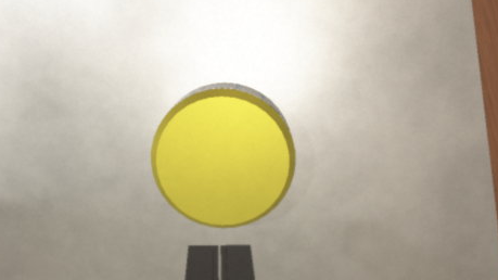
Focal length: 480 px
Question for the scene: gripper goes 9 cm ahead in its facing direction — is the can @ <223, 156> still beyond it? yes
